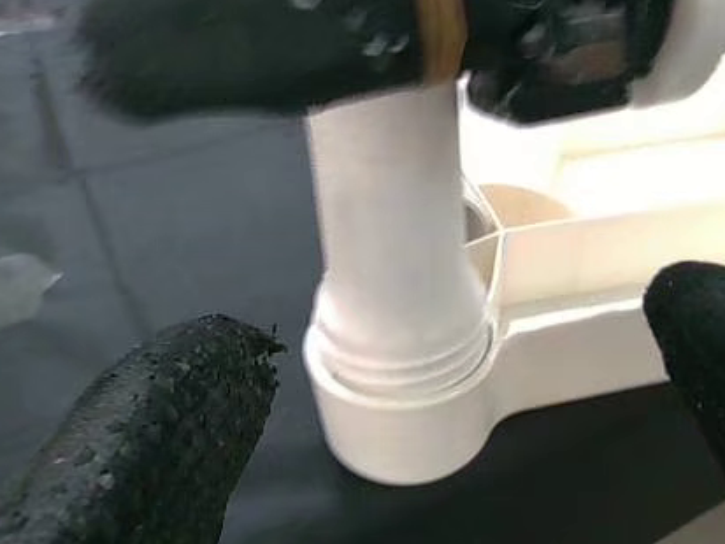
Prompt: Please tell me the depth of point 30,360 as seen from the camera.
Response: 28.5cm

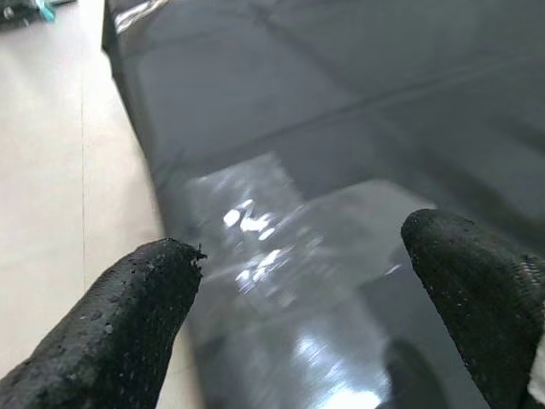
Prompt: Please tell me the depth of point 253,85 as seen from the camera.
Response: 32.3cm

